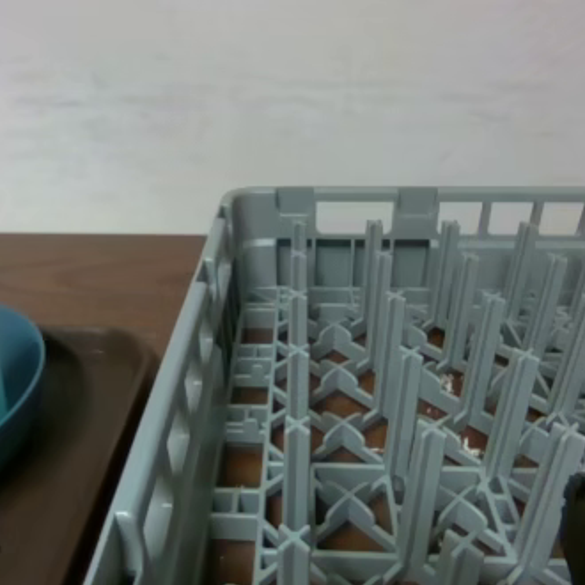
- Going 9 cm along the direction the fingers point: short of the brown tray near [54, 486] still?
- yes
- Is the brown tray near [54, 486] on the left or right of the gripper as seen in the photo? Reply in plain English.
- With respect to the fingers, the brown tray near [54, 486] is located on the left.
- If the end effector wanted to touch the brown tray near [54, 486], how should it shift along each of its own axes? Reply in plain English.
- The hand-frame displacement from the fingertips to the brown tray near [54, 486] is 12.0 cm to the left, 15.1 cm down and 18.3 cm forward.
